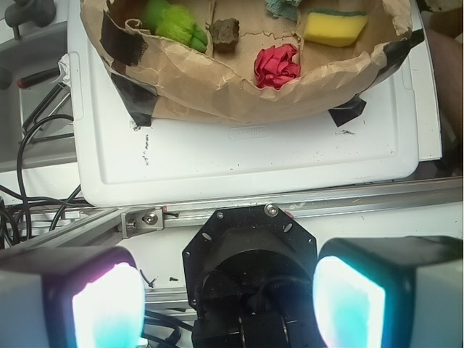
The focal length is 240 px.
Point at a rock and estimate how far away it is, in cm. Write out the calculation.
Location: (225, 33)
Edges: (223, 19), (227, 52)
Size in the image = √((227 - 223)² + (52 - 19)²) = 33 px
True size ≈ 3.6 cm
Distance from the camera = focal length · true size / size in the image = 240 · 3.6 / 33 = 26.2 cm
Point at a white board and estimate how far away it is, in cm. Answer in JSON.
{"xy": [254, 156], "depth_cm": 29.1}
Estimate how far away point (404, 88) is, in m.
0.285
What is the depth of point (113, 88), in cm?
29.4
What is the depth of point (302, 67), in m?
0.277
